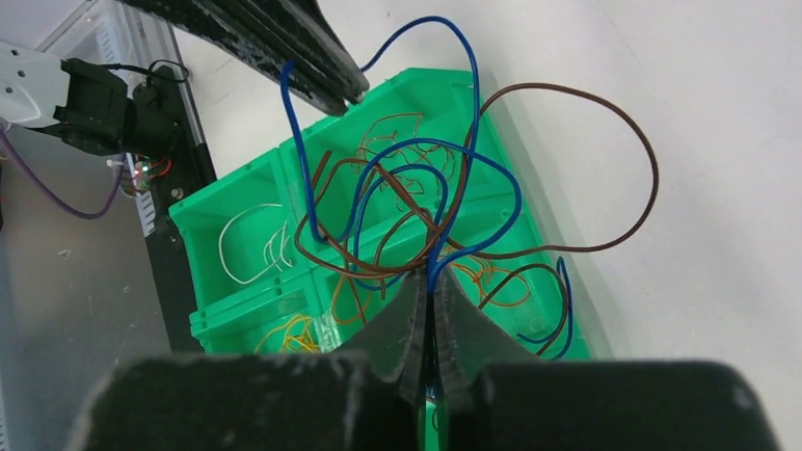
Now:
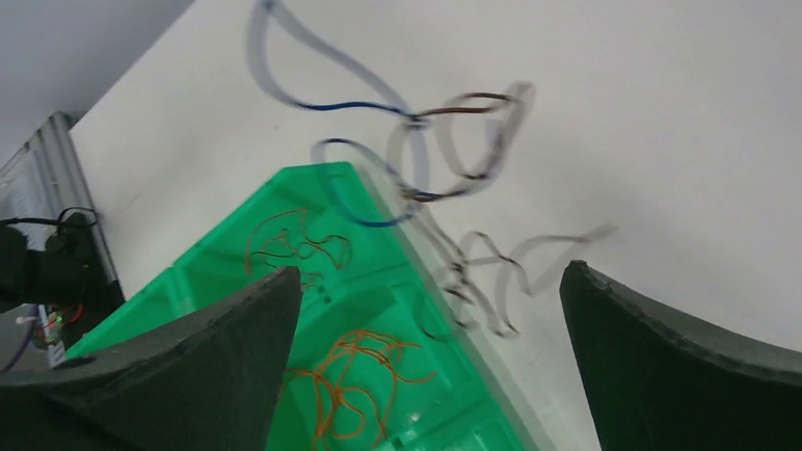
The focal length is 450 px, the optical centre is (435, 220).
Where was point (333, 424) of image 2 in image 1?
hidden
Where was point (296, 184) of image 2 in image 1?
[418, 87]
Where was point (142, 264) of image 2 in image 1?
[233, 133]
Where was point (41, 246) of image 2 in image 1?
[130, 94]
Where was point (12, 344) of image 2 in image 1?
[105, 185]
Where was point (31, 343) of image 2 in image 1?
[121, 187]
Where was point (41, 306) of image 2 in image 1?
[128, 153]
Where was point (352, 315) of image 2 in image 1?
[457, 232]
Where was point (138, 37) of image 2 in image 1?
out of view
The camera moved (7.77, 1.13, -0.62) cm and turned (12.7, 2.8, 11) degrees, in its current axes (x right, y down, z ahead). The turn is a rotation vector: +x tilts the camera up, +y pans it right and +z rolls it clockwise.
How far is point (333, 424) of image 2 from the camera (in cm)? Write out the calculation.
In image 1: hidden, so can't triangulate
Estimated depth ~ 38.8 cm
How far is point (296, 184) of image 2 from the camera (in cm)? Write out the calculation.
In image 1: (418, 87)
Lens distortion: small
Corrected for the turn = (418, 87) rotated by (-12.7, -2.8, -11) degrees = (382, 197)
Shift in x = 382 - 296 = 86 px
Pixels from centre = 382 - 435 = -53 px
Depth = (focal length * move right - pixels from centre * move ahead) / shift = (450 * 7.77 - (-53) * (-0.62)) / 86 = (3496.5 - 32.86) / 86 = 3463.64 / 86 = 40.3 cm
